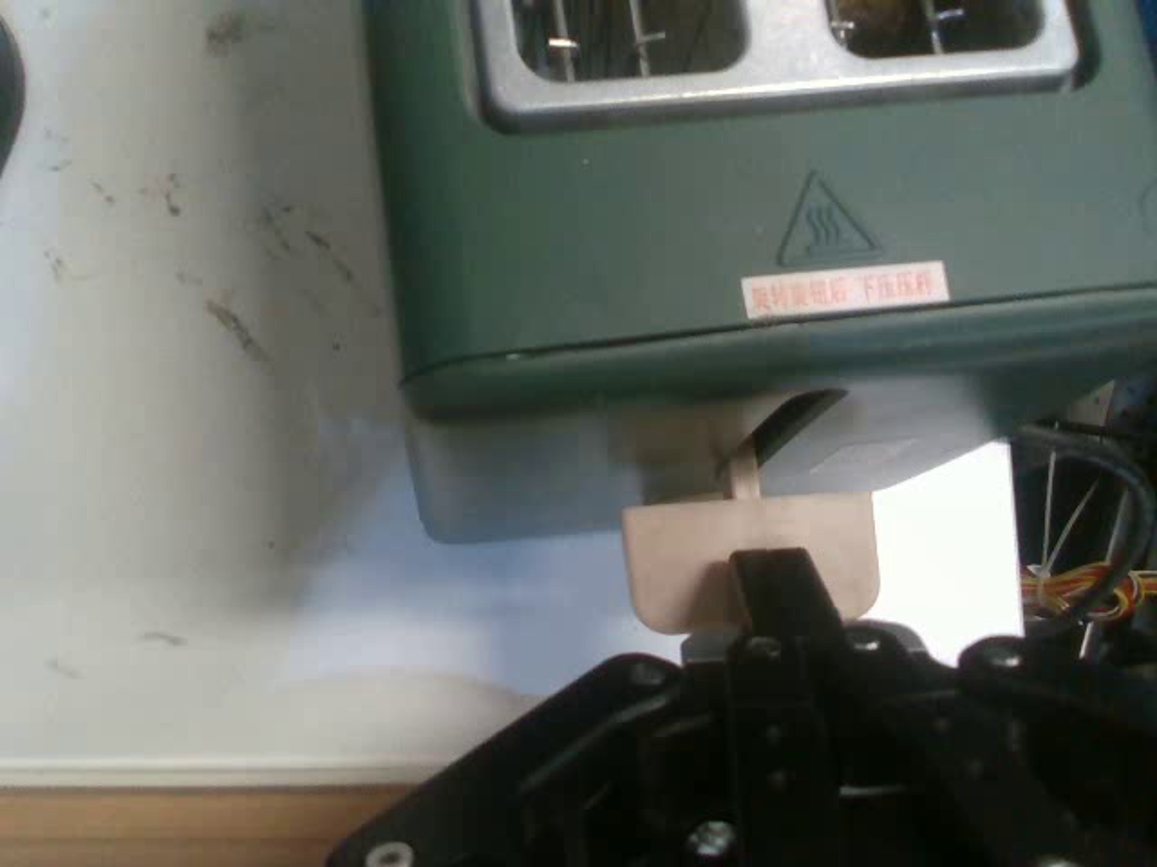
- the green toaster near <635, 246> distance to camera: 15.7 cm
